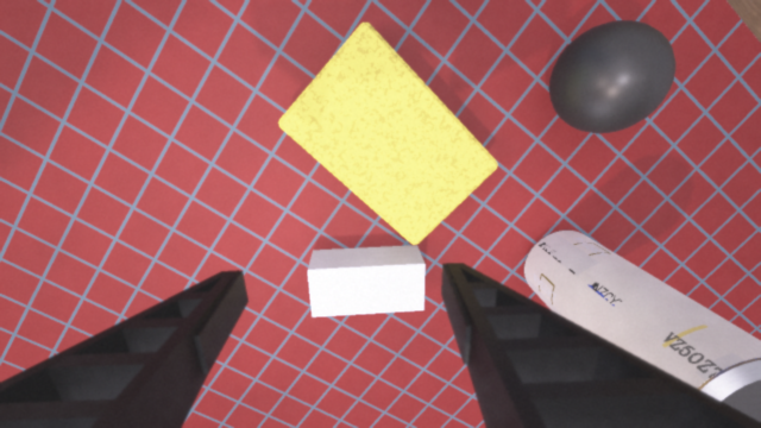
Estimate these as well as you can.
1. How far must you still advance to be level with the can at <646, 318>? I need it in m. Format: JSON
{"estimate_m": 0.037}
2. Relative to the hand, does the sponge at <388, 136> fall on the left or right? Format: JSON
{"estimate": "right"}
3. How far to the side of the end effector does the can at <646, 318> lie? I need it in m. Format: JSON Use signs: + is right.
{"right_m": 0.132}
